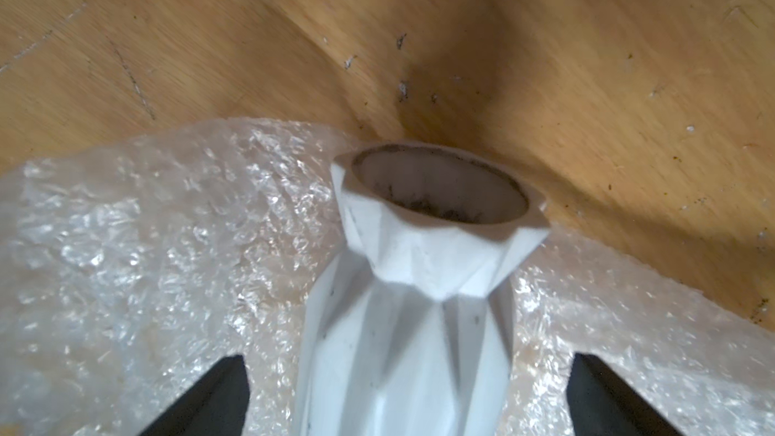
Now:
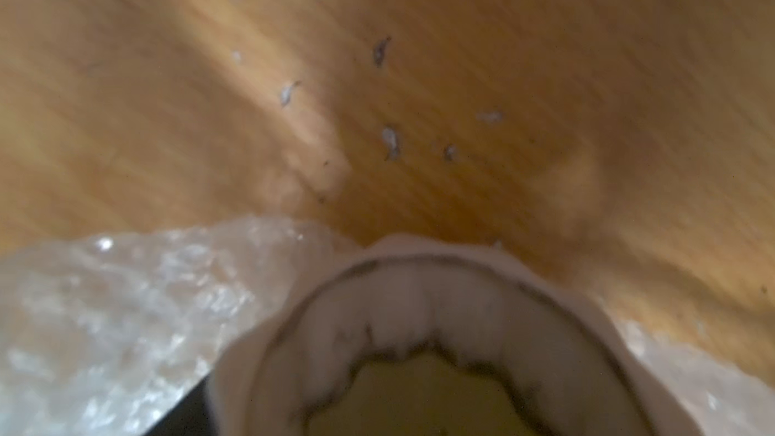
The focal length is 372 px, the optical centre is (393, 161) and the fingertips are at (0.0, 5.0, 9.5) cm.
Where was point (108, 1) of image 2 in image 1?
[261, 9]
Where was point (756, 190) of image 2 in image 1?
[595, 123]
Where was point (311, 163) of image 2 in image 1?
[358, 103]
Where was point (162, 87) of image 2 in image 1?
[280, 56]
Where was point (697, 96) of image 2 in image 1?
[557, 69]
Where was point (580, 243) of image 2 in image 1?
[506, 155]
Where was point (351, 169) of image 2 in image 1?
[380, 107]
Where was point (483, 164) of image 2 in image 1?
[452, 105]
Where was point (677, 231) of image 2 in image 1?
[558, 148]
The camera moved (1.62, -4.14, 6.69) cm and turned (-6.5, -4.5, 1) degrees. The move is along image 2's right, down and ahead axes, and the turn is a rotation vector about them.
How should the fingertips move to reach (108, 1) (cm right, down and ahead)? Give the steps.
In image 1: (261, 9)
Lens distortion: small
Corrected for the turn = (261, 9) rotated by (6.5, 4.5, -1) degrees = (284, -36)
Disparity in x = 284 - 108 = 176 px
Pixels from centre = 284 - 393 = -109 px
Depth = (focal length * move right - pixels from centre * move ahead) / disparity = (372 * 1.62 - (-109) * 6.69) / 176 = (602.64 - (-729.21)) / 176 = 1331.85 / 176 = 7.6 cm
Right of the camera ~ -5.8 cm
Down from the camera ~ -3.1 cm
Offset = (right, down, depth) - fingertips = (-5.8, -3.1, 7.6) - (0.0, 5.0, 9.5) = (-5.8, -8.1, -1.9) cm
Between the fingers? no
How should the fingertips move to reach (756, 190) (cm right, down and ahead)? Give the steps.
In image 1: (595, 123)
Lens distortion: small
Corrected for the turn = (595, 123) rotated by (6.5, 4.5, -1) degrees = (638, 73)
Disparity in x = 638 - 756 = -118 px
Pixels from centre = 638 - 393 = 245 px
Depth = (focal length * move right - pixels from centre * move ahead) / disparity = (372 * 1.62 - 245 * 6.69) / (-118) = (602.64 - 1639.05) / (-118) = -1036.41 / (-118) = 8.8 cm
Right of the camera = (x - centre x) * depth / focal length = (756 - 393) * 8.8 / 372 = 8.6 cm
Down from the camera = (y - centre y) * depth / focal length = (190 - 161) * 8.8 / 372 = 0.7 cm
Offset = (right, down, depth) - fingertips = (8.6, 0.7, 8.8) - (0.0, 5.0, 9.5) = (8.6, -4.3, -0.7) cm
Between the fingers? no
